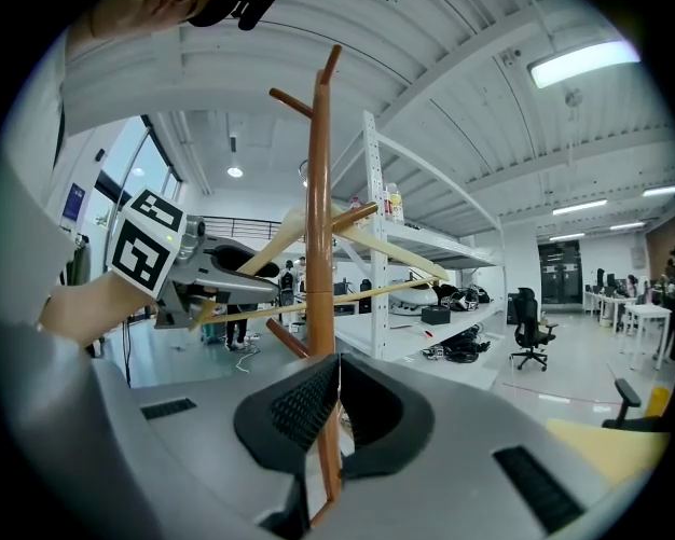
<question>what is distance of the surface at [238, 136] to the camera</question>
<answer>2.93 m</answer>
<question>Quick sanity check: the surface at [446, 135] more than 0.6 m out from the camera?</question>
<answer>yes</answer>
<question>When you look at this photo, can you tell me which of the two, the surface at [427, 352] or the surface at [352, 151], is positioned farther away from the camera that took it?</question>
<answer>the surface at [427, 352]</answer>
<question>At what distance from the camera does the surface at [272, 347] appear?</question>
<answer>2.49 m</answer>
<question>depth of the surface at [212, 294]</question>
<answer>0.15 m</answer>
